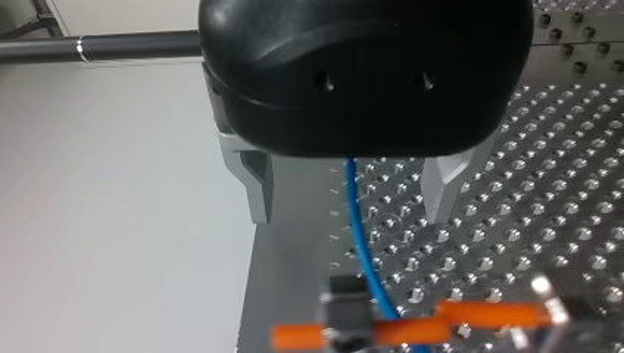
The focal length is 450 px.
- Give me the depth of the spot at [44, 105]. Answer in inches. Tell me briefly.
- The camera sees the spot at [44, 105] at a depth of 58.6 in.
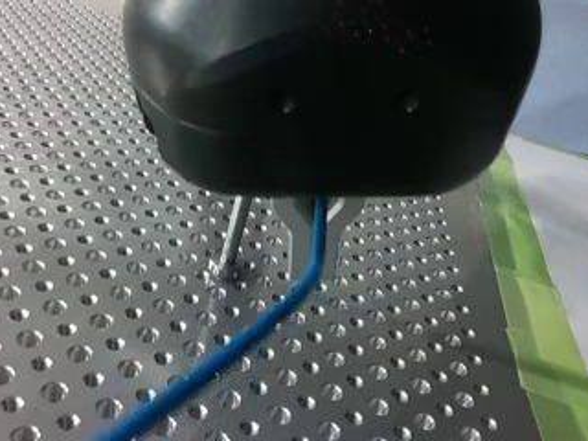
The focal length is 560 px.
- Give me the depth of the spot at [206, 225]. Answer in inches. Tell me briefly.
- The camera sees the spot at [206, 225] at a depth of 12.4 in.
